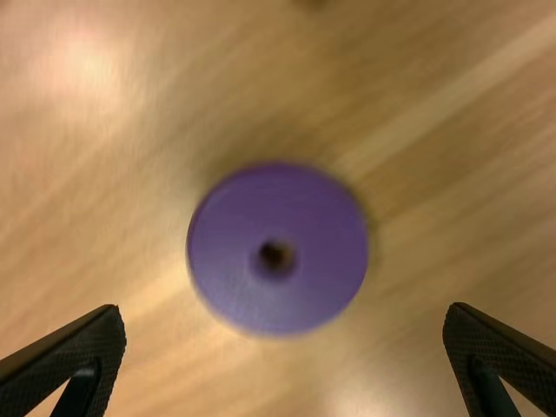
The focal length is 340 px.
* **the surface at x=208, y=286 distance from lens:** 140 mm.
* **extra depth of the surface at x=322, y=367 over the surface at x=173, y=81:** 30 mm.
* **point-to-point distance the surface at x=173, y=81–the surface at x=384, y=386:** 180 mm.
